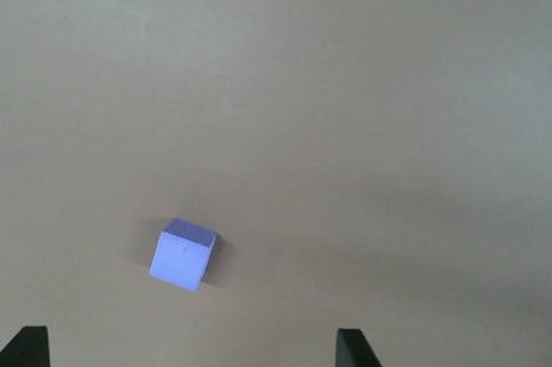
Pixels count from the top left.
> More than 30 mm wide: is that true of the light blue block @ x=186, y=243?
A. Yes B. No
A
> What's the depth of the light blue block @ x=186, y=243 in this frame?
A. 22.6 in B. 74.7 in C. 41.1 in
A
